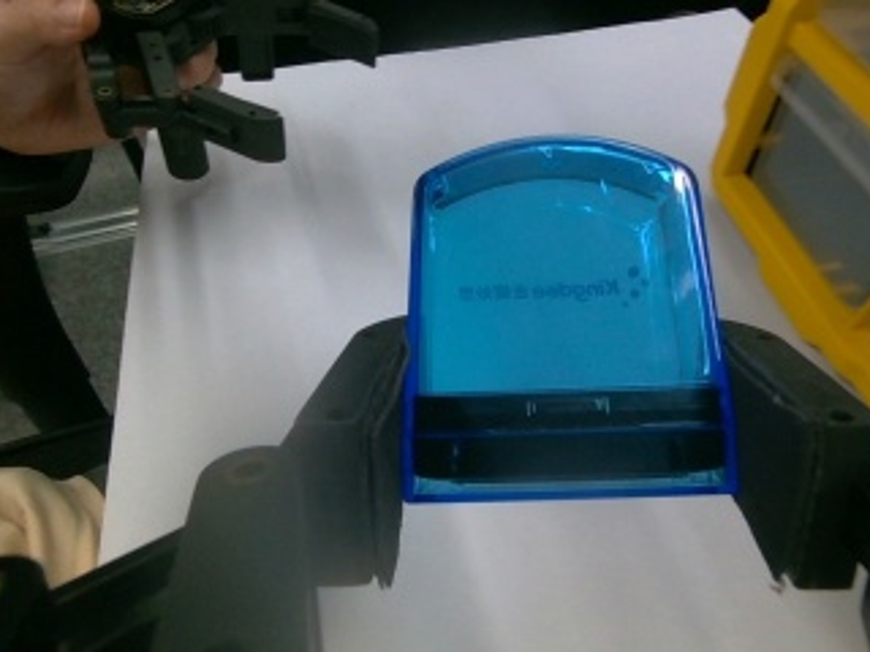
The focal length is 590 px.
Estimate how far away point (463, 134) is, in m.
0.419
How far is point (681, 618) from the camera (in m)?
0.239
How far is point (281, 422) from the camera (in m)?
0.284
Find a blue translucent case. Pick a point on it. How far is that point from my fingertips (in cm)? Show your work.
Where the fingertips would meet: at (554, 360), depth ≈ 11.2 cm
Blue translucent case: at (566, 384), depth ≈ 8.1 cm
Ahead = object depth - fingertip depth = 8.1 - 11.2 = -3.1 cm
Right of the fingertips ≈ -0.1 cm
Down from the fingertips ≈ 0.2 cm
Total distance = √(ahead² + right² + down²) = √((-3.1)² + (-0.1)² + 0.2²) = 3.1 cm
